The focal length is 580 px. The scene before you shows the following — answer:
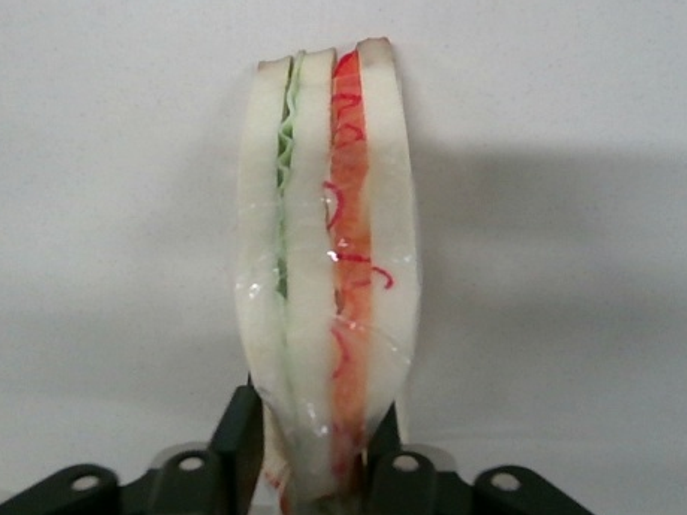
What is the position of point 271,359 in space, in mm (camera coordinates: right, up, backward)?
(-17, -24, -142)

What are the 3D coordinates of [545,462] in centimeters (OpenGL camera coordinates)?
(8.5, -8.6, -24.5)

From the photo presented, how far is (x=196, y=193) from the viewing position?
0.216m

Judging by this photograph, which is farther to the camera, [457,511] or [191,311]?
[191,311]

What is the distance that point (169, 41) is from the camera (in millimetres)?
199

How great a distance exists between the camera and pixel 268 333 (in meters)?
0.143

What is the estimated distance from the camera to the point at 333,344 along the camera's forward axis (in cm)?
14.1

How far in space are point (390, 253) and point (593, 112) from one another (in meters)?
0.103

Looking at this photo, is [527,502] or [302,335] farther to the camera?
[302,335]

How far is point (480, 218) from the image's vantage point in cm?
21.1

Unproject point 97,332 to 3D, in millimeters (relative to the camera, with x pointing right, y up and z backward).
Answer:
(-100, -30, -239)

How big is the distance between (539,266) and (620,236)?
0.102 feet

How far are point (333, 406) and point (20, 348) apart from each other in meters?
0.168

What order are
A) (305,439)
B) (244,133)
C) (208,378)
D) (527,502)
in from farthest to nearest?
1. (208,378)
2. (244,133)
3. (305,439)
4. (527,502)

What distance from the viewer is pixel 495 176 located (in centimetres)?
20.6

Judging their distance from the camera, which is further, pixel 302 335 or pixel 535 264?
pixel 535 264

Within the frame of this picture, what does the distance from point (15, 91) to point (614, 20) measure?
0.210 meters

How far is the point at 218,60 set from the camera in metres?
0.200

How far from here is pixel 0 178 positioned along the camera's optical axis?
8.63 inches

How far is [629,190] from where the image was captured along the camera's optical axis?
0.204 meters

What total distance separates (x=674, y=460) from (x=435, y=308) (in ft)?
0.404

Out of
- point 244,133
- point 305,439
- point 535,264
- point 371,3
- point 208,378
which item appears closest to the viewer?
point 305,439
